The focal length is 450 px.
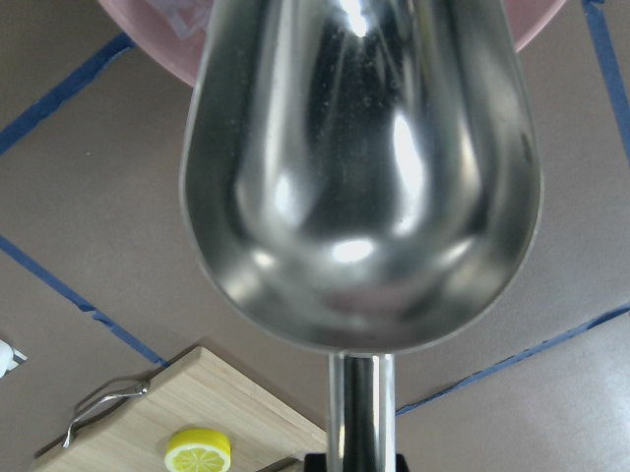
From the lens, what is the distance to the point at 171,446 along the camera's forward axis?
1.347 feet

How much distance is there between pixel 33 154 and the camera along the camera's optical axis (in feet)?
0.93

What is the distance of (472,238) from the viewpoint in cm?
12.1

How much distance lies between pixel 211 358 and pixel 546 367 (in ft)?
1.02

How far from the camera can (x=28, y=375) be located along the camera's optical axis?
0.39m

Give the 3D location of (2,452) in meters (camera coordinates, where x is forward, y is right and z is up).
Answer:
(0.440, -0.305, -0.213)

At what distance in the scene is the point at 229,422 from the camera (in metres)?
0.42

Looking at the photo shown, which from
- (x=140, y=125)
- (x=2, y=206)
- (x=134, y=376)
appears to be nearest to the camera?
(x=140, y=125)

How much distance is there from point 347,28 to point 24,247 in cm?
30.1

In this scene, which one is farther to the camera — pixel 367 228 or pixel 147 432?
pixel 147 432

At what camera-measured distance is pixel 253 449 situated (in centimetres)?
44.0

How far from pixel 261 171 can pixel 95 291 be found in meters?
0.28

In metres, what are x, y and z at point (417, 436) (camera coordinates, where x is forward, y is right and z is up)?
(0.477, 0.106, -0.212)

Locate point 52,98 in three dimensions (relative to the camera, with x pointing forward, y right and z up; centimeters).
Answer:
(26.7, -15.5, 8.0)

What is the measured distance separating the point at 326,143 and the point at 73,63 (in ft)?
0.70

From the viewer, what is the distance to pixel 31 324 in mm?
357

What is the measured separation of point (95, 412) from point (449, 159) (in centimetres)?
41.3

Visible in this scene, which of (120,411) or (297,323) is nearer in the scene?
(297,323)

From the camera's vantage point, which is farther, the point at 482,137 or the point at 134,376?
the point at 134,376

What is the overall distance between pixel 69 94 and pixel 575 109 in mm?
314

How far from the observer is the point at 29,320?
1.162 ft

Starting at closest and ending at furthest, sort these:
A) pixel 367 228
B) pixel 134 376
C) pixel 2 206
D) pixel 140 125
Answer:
pixel 367 228
pixel 140 125
pixel 2 206
pixel 134 376

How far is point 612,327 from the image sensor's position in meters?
0.41
